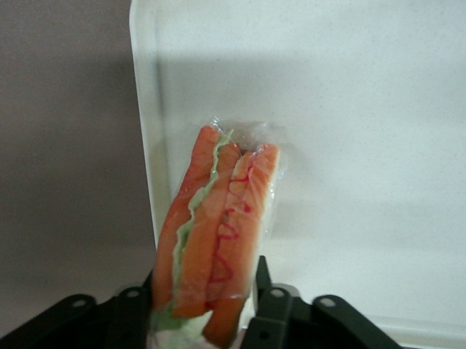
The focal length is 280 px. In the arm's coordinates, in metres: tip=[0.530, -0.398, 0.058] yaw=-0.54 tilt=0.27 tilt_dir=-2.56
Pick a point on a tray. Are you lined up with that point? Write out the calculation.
Tray: at (364, 109)
Spot straight below the gripper: (227, 218)
Offset right in the image: about 0.086 m
Offset up in the image: about 0.083 m
Image right, in the arm's axes = (cos(yaw), sin(yaw)) = (cos(-0.54), sin(-0.54)) = (0.858, -0.514)
Image up, in the arm's axes = (-sin(yaw), cos(yaw)) = (0.514, 0.858)
Move = offset right * image right + offset up * image up = 0.086 * (0.858, -0.514) + 0.083 * (0.514, 0.858) = (0.116, 0.027) m
Target = tip + move = (0.530, -0.398) + (0.116, 0.027) = (0.646, -0.371) m
Length of the move = sqrt(0.116^2 + 0.027^2) = 0.119 m
Lined up (within 0.02 m)? 0.119 >= 0.02, so no
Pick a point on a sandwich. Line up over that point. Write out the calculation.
Sandwich: at (218, 233)
Spot straight below the gripper: (227, 218)
Offset right in the image: about 0.007 m, after correcting for the viewing angle (in raw pixels, the point is left of the landing spot)
Offset up in the image: about 0.038 m, after correcting for the viewing angle (in raw pixels, the point is below the landing spot)
Image right, in the arm's axes = (cos(yaw), sin(yaw)) = (cos(-0.54), sin(-0.54)) = (0.858, -0.514)
Image up, in the arm's axes = (-sin(yaw), cos(yaw)) = (0.514, 0.858)
Move = offset right * image right + offset up * image up = 0.007 * (0.858, -0.514) + 0.038 * (0.514, 0.858) = (0.026, 0.029) m
Target = tip + move = (0.530, -0.398) + (0.026, 0.029) = (0.556, -0.369) m
Length of the move = sqrt(0.026^2 + 0.029^2) = 0.039 m
Lined up to begin with (within 0.02 m)? 0.039 >= 0.02, so no
